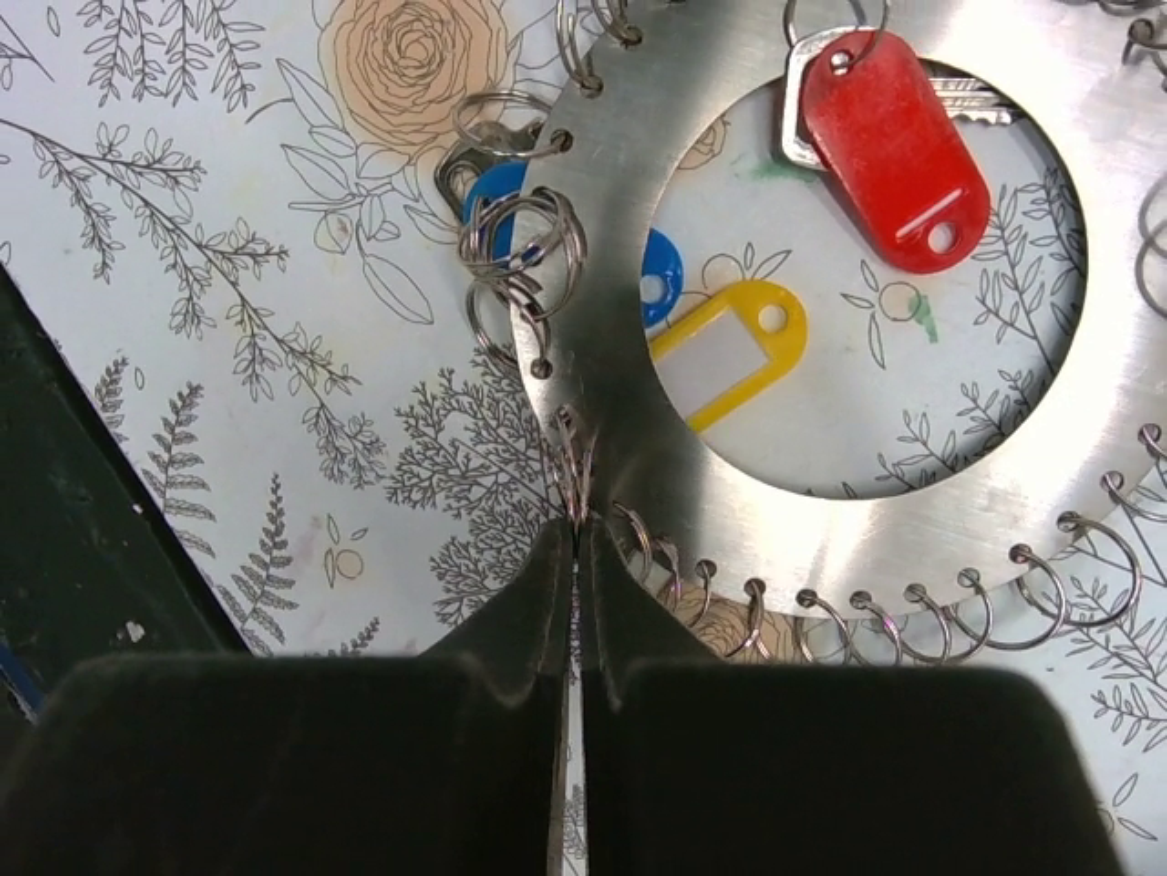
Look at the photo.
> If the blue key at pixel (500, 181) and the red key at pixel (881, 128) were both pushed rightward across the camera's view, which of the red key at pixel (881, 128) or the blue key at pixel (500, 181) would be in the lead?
The red key.
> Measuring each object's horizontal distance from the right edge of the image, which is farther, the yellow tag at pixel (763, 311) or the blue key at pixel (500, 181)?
The blue key.
